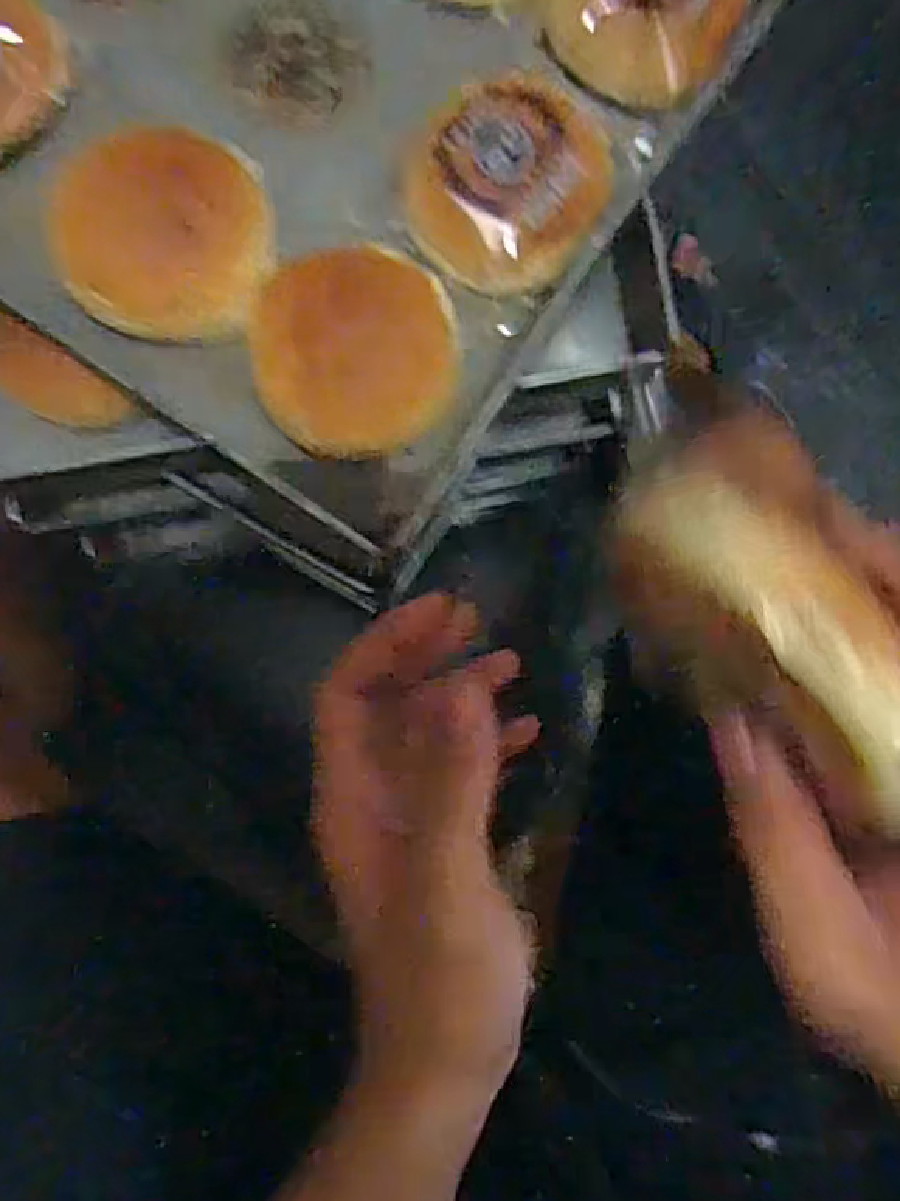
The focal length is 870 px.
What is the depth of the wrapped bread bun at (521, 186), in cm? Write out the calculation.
Edge pixels: (569, 96), (442, 272)
True size: about 11.1 cm
Size in the image = sqrt((569 - 442)^2 + (272 - 96)^2) = 217 px
Depth = focal length * true size / size in the image = 870 * 11.1 / 217 = 44.5 cm
